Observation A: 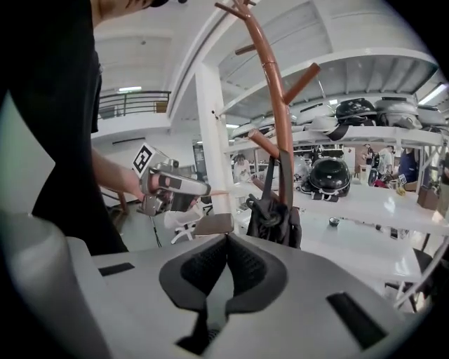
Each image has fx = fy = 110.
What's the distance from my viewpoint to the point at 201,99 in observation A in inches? 44.7 inches
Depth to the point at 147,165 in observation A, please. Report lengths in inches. 7.6 inches
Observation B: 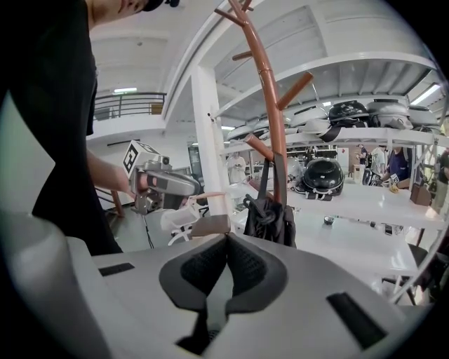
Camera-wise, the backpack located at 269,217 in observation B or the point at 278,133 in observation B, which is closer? The backpack located at 269,217 in observation B
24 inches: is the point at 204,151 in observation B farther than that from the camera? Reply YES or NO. YES
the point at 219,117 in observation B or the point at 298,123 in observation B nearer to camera The point at 298,123 in observation B
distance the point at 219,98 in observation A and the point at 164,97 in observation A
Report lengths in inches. 120.4 inches
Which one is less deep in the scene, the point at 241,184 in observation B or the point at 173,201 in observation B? The point at 173,201 in observation B
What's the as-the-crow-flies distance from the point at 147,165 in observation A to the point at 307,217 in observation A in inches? 56.2 inches
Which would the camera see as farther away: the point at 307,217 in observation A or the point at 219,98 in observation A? The point at 219,98 in observation A
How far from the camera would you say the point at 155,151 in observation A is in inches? 7.7 inches
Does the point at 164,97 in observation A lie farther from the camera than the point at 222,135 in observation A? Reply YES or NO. YES
